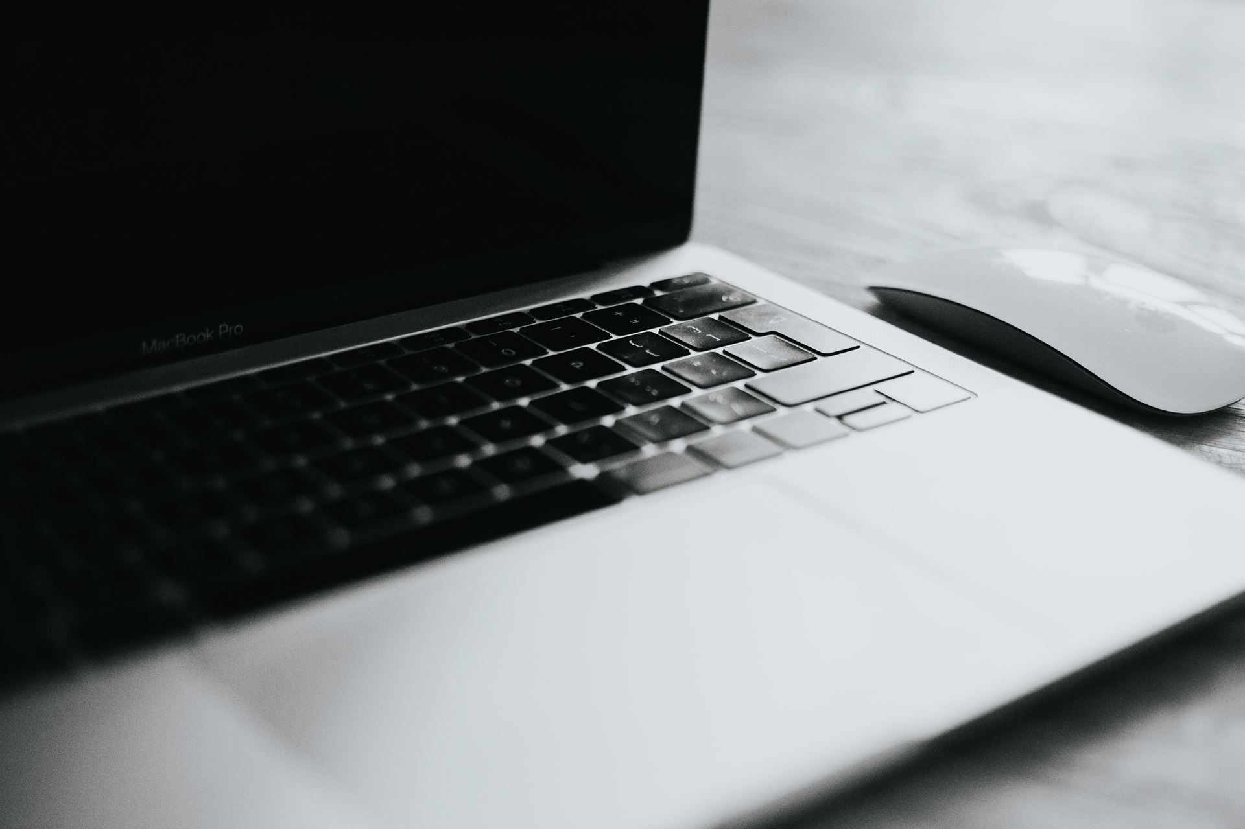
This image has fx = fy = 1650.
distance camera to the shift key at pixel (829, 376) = 39.3 cm
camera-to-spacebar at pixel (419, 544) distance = 32.4 cm
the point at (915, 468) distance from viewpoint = 36.1 cm
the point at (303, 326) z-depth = 40.5 cm
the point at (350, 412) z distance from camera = 35.7 cm
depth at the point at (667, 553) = 32.9 cm
